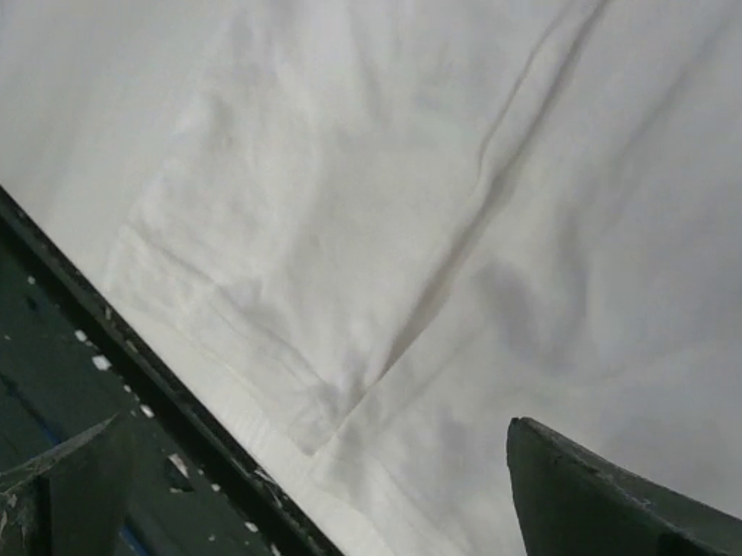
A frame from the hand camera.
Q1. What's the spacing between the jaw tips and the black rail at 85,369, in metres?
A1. 0.190

